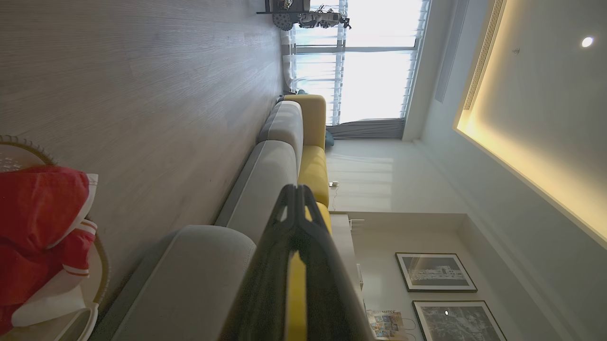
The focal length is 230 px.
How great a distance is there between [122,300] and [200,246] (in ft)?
0.629

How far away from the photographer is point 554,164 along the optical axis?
6.862ft

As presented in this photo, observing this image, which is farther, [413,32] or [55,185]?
[413,32]

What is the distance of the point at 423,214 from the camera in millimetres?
2548

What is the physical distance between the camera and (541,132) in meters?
2.236

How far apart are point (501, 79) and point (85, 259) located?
149.54 inches

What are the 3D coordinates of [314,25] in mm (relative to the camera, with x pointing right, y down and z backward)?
(157, -1724, -2876)

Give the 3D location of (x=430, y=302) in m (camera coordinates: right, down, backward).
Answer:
(1.131, 1.230, -2.009)

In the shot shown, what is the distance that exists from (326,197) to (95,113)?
190.0 cm

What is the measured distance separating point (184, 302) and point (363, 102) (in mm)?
3958

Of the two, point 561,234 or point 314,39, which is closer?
point 561,234

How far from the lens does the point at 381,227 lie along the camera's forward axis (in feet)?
8.423

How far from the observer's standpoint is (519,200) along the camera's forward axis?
2331 millimetres

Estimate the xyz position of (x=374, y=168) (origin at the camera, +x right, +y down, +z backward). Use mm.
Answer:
(1022, 72, -3279)

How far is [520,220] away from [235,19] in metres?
3.154

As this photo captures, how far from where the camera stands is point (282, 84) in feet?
11.365

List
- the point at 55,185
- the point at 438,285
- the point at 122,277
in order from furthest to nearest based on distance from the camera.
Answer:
the point at 438,285, the point at 122,277, the point at 55,185

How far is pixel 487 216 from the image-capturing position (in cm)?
262.2

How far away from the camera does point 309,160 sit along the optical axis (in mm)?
2706

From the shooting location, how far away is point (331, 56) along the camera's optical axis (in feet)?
11.769

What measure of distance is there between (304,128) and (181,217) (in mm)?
2313

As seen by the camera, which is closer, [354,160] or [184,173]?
[184,173]

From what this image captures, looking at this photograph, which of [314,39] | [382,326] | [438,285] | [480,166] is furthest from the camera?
[314,39]
